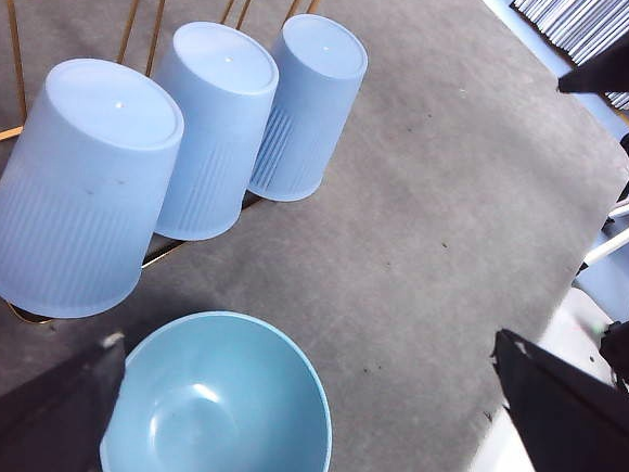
Prompt: Is the tilted cup at column 75, row 186 less than 5in out from the lens? Return a boolean.
Response: false

Prompt: Checking: how far is the bowl at column 221, row 413 from my camera right now?
Response: ~11.7in

